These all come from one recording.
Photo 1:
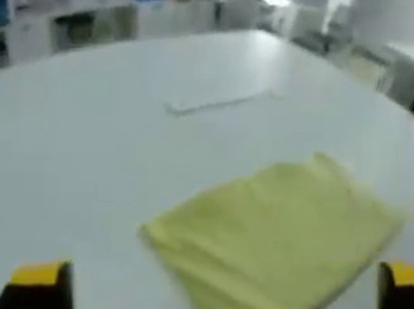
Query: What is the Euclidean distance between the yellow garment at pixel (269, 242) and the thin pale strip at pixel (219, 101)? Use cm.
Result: 38.8 cm
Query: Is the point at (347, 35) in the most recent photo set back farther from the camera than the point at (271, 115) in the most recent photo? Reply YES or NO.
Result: YES
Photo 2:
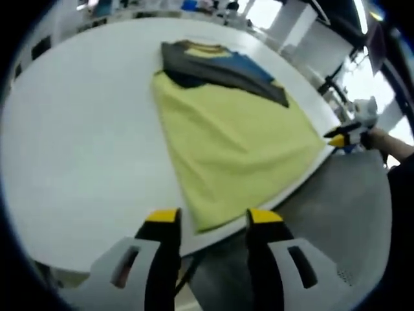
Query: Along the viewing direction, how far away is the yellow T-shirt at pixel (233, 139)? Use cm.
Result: 18.3 cm
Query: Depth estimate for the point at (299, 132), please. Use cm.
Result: 26.1 cm
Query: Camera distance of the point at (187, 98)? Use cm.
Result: 19.0 cm
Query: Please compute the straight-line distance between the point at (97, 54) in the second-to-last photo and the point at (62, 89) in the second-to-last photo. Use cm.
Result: 28.3 cm
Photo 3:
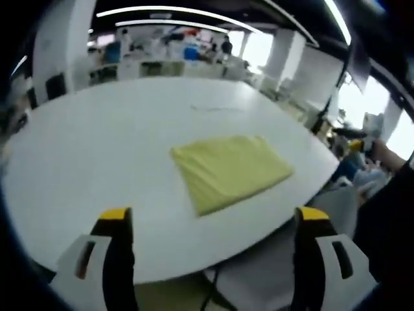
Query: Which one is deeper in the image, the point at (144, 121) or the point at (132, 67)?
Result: the point at (132, 67)
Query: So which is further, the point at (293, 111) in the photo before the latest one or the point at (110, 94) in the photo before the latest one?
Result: the point at (293, 111) in the photo before the latest one
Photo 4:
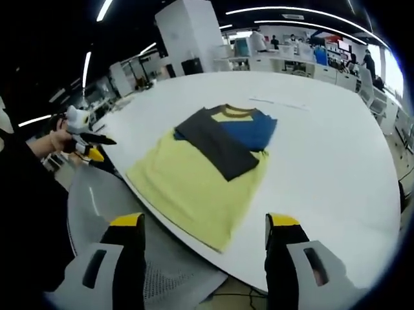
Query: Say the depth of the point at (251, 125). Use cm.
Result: 39.8 cm
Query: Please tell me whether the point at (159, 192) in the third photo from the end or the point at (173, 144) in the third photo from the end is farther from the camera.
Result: the point at (173, 144) in the third photo from the end
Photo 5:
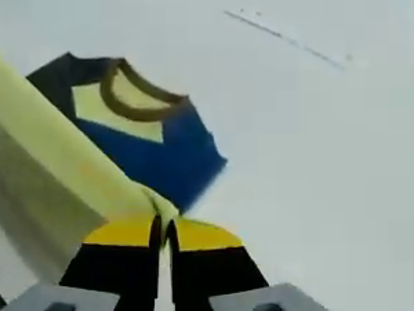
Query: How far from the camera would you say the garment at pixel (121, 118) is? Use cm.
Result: 35.9 cm
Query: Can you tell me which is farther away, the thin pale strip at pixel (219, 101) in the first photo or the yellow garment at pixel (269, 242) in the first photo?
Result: the thin pale strip
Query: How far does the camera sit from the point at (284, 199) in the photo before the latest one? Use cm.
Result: 21.9 cm
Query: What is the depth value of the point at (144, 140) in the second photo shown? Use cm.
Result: 14.5 cm
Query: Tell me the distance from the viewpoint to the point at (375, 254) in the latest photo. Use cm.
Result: 28.6 cm
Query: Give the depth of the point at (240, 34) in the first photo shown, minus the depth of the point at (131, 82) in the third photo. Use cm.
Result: 39.4 cm
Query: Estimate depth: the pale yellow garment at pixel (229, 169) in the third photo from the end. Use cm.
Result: 38.7 cm
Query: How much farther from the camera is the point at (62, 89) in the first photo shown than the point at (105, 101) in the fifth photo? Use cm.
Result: 26.0 cm
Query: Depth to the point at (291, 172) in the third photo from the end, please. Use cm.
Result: 43.8 cm
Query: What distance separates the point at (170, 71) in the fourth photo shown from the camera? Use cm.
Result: 313.1 cm
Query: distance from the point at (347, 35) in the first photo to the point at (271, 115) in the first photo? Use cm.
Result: 353.3 cm
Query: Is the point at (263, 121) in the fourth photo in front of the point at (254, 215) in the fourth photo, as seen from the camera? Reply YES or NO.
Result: NO
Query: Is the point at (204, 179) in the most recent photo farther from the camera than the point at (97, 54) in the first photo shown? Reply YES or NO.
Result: NO
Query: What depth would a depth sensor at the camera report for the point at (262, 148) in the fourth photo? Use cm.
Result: 31.6 cm
